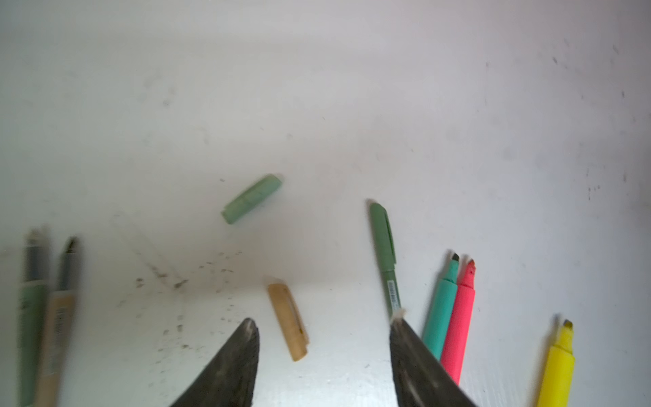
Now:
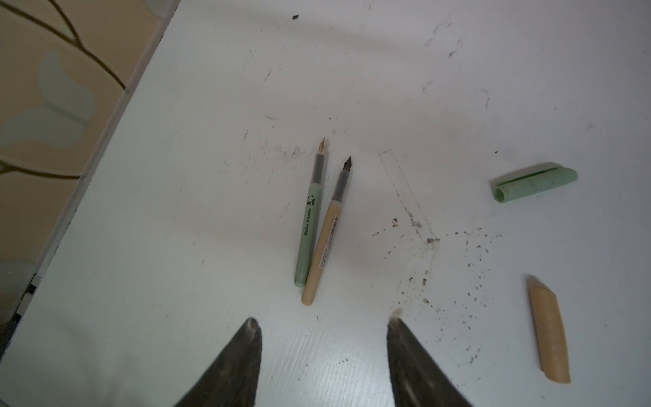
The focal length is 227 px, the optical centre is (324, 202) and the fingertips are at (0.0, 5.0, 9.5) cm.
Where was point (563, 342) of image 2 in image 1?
[298, 322]
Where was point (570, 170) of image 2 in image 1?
[274, 179]
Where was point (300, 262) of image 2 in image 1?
[23, 380]
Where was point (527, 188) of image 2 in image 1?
[242, 205]
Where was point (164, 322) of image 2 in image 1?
out of view
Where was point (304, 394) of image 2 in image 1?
out of view
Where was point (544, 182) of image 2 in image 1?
[254, 196]
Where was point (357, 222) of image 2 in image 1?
[99, 299]
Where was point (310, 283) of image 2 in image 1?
[41, 398]
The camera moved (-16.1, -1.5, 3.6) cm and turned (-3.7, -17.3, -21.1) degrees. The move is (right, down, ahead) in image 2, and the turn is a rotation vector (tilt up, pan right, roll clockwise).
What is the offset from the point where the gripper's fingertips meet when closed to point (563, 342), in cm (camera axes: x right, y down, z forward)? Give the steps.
Same point in image 1: (298, 322)
Lens distortion: small
With the camera's turn undone = (298, 322) rotated by (3.7, 17.3, 21.1) degrees = (328, 298)
Parallax in x = 328 - 563 = -235 px
Pixels from centre = 328 - 324 = 4 px
Depth = (focal length * move right - pixels from centre * move ahead) / parallax = (227 * (-16.1) - 4 * 3.6) / (-235) = (-3654.7 - 14.4) / (-235) = -3669.1 / (-235) = 15.6 cm
Right of the camera: about 16.5 cm
Down from the camera: about 9.0 cm
From the fingertips = (right, down, depth) - fingertips = (16.5, 9.0, 15.6) - (0.0, 5.0, 9.5) = (16.5, 4.0, 6.1) cm
Would the fingertips close on that exact spot? no
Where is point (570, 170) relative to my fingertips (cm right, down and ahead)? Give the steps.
Same point in image 1: (274, 179)
Lens distortion: small
With the camera's turn undone = (274, 179) rotated by (3.7, 17.3, 21.1) degrees = (356, 161)
Parallax in x = 356 - 570 = -214 px
Pixels from centre = 356 - 324 = 32 px
Depth = (focal length * move right - pixels from centre * move ahead) / parallax = (227 * (-16.1) - 32 * 3.6) / (-214) = (-3654.7 - 115.2) / (-214) = -3769.9 / (-214) = 17.6 cm
Right of the camera: about 19.1 cm
Down from the camera: about -2.3 cm
From the fingertips = (right, down, depth) - fingertips = (19.1, -2.3, 17.6) - (0.0, 5.0, 9.5) = (19.1, -7.3, 8.1) cm
Would the fingertips close on that exact spot? no
